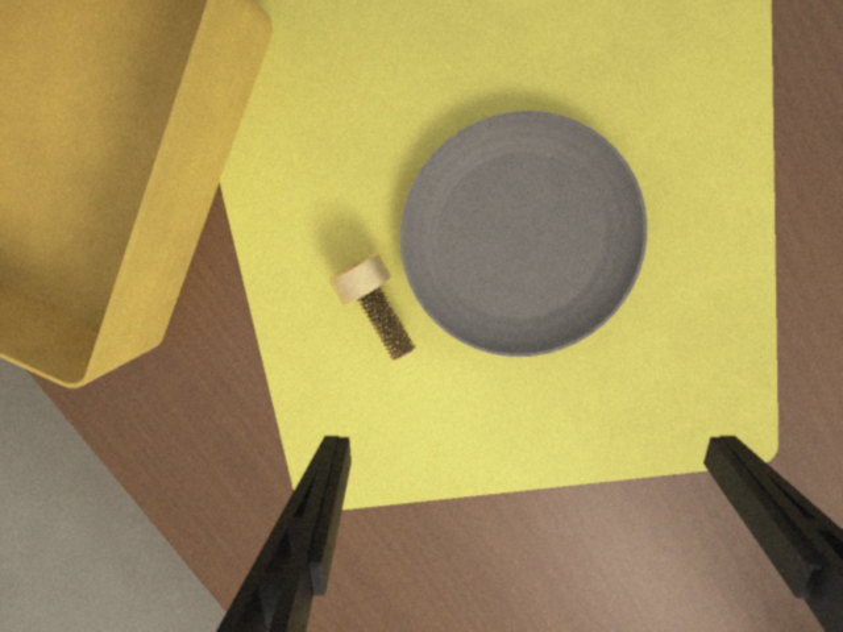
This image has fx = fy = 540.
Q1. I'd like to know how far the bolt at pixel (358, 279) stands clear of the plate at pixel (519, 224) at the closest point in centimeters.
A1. 0.9 cm

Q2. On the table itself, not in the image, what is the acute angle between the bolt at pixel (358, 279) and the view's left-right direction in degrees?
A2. 61 deg

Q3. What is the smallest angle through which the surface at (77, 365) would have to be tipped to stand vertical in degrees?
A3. 0 deg

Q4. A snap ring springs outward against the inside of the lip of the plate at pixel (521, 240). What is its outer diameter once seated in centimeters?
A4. 15.4 cm

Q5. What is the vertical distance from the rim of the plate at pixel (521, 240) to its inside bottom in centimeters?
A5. 1.3 cm

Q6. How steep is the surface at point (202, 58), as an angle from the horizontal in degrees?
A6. 90 deg

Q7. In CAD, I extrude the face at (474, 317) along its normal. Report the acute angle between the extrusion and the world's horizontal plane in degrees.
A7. 67 deg

